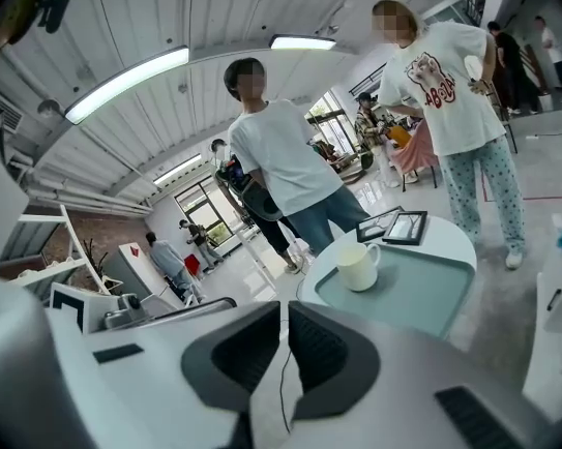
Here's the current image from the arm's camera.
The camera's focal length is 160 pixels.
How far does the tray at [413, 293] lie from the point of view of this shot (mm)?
245 millimetres.
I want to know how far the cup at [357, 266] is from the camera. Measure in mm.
Roughly 313 millimetres from the viewpoint.
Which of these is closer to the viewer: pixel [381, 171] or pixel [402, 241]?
The nearer one is pixel [402, 241].
